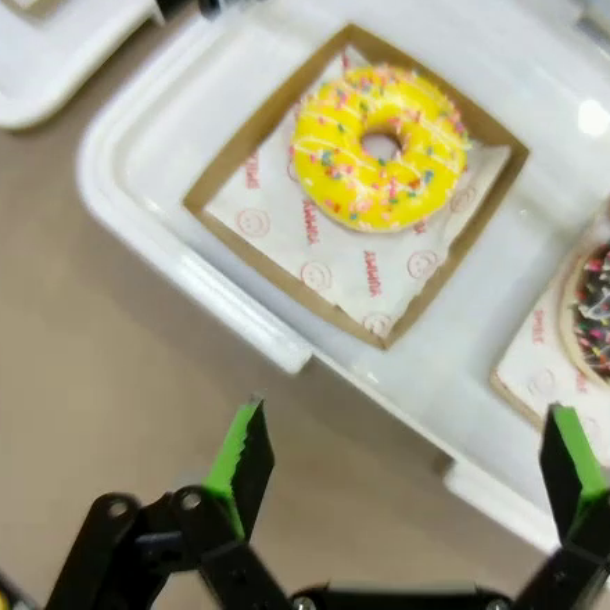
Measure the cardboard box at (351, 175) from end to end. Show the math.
True size ≈ 13.6 cm
Edge pixels: (261, 106), (461, 259)
Size in pixels = √((461 - 261)² + (259 - 106)²) = 252 px
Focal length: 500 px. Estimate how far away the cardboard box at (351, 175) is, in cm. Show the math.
Distance = focal length · true size / size in pixels = 500 · 13.6 / 252 = 27.0 cm
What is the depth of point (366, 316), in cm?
27.4
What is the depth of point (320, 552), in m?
0.267
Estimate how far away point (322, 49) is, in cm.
25.8
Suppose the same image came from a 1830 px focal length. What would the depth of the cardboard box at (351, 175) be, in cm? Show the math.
Distance = focal length · true size / size in pixels = 1830 · 13.6 / 252 = 98.8 cm
